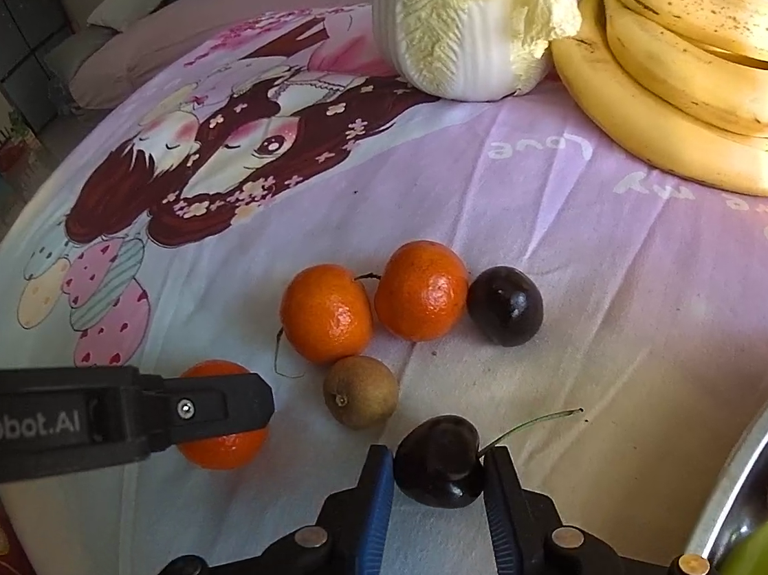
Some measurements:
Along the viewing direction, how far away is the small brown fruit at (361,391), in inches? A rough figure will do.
approx. 5 in

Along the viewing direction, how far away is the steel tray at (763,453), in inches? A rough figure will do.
approx. 4 in

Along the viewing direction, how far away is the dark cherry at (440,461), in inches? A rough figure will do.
approx. 5 in

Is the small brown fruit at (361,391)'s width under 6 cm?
yes

